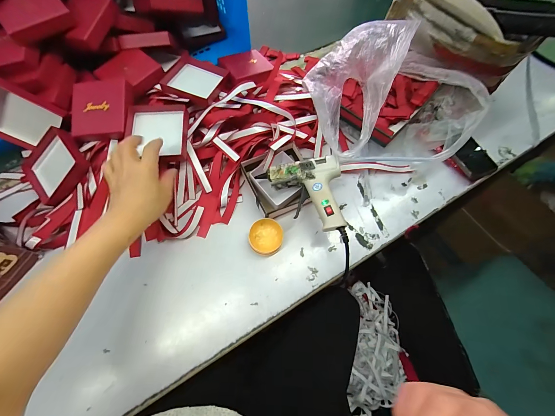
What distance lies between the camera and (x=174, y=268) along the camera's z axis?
37.3 cm

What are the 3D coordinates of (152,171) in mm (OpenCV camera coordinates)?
(-164, -48, 321)

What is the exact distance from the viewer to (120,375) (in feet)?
1.04

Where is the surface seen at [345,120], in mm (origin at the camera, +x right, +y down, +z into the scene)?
(129, -166, 461)

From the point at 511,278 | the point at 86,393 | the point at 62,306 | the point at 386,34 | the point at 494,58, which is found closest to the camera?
the point at 62,306

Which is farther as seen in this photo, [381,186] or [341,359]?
[341,359]

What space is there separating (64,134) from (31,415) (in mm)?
384

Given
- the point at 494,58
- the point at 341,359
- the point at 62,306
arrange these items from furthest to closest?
1. the point at 341,359
2. the point at 494,58
3. the point at 62,306

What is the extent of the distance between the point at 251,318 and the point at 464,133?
422 mm

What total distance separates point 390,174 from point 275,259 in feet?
0.86

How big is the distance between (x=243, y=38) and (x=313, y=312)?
0.61 m

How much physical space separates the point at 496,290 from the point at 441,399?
51.41 inches

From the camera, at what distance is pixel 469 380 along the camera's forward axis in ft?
1.94

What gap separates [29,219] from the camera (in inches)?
14.46

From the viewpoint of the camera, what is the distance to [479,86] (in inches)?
14.25

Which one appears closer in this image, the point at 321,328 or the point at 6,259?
the point at 6,259

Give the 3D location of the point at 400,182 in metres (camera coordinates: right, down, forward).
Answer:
(0.222, -0.046, 0.441)

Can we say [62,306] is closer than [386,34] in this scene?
Yes

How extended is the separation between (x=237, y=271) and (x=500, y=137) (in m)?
0.56

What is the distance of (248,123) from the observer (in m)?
0.44

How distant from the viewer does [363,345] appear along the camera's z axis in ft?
2.36

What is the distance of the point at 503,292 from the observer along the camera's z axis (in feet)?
3.50

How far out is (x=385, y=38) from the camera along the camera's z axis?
0.36 meters
